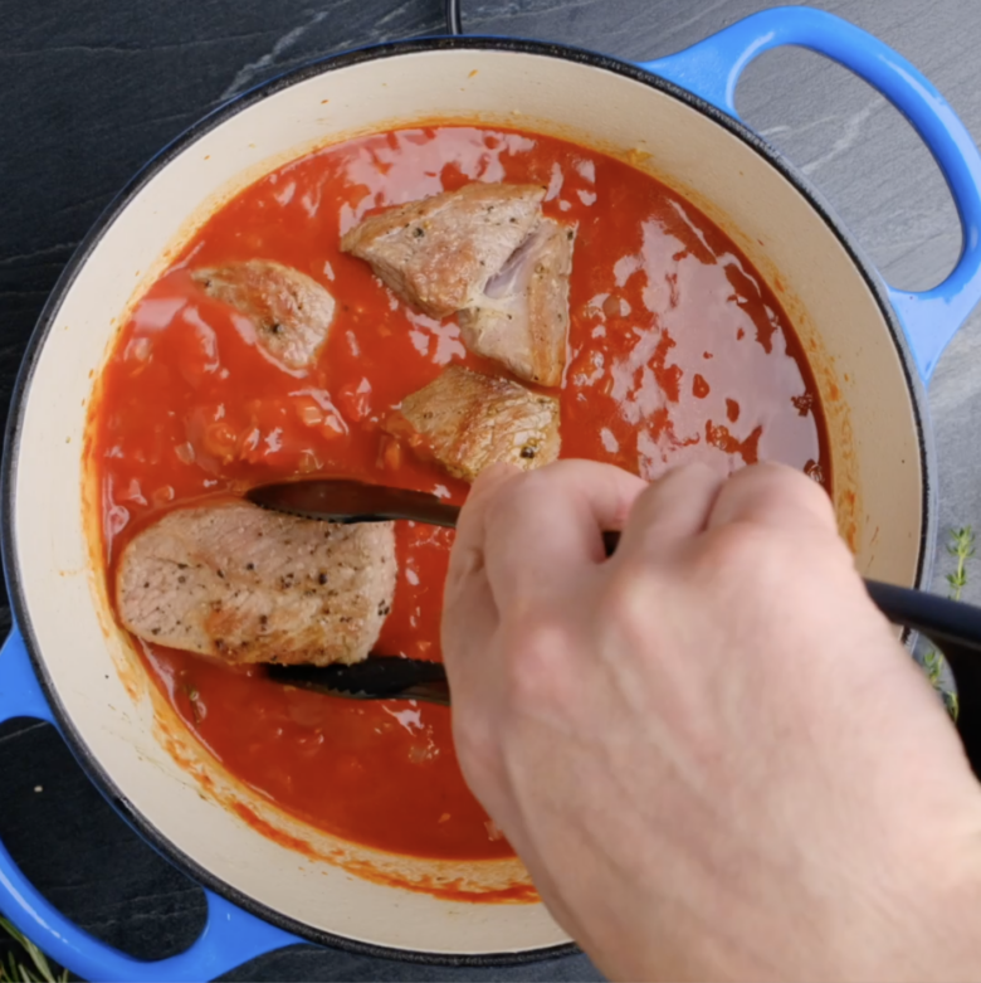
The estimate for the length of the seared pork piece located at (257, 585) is 0.078 m.
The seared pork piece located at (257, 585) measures 0.043 m across.
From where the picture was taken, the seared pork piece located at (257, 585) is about 0.387 m away.
